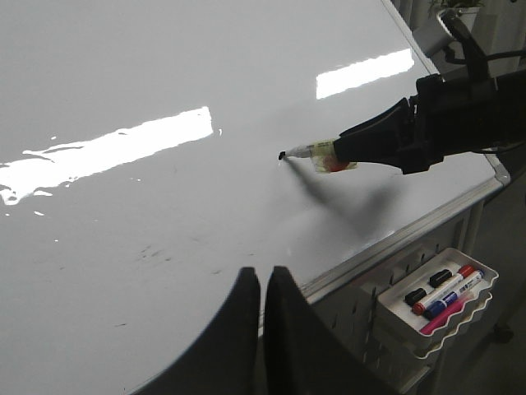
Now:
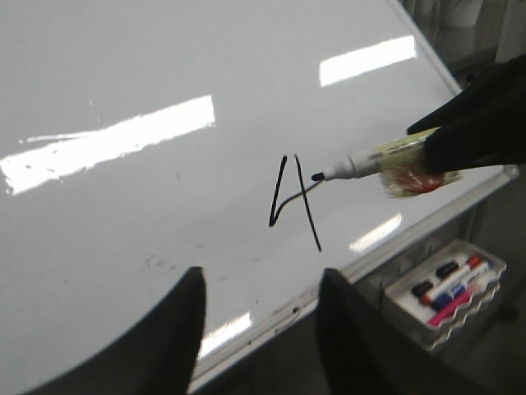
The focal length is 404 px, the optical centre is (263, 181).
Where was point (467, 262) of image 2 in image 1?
[459, 271]
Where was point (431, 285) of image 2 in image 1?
[424, 294]
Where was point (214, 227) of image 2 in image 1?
[211, 221]
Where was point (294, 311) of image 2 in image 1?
hidden
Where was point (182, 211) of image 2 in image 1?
[179, 203]
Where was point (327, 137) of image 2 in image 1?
[323, 140]
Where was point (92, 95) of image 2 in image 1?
[94, 88]
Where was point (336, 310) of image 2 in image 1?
on the gripper
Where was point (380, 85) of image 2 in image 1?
[375, 93]
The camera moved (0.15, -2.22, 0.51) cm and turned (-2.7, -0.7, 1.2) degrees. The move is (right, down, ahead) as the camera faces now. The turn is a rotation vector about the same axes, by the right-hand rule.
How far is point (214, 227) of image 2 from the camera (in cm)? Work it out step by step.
Same point in image 1: (211, 221)
Lens distortion: small
With the camera's turn undone = (211, 221) rotated by (2.7, 0.7, -1.2) degrees = (217, 203)
Parallax in y = 203 - 227 = -24 px
Pixels from centre = 203 - 181 = 22 px
Depth = (focal length * move down - pixels from centre * move ahead) / parallax = (404 * (-2.22) - 22 * 0.51) / (-24) = (-896.88 - 11.22) / (-24) = -908.1 / (-24) = 37.8 cm
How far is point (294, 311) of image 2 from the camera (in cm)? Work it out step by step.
Same point in image 1: hidden, so can't triangulate
Estimated depth: about 36.8 cm
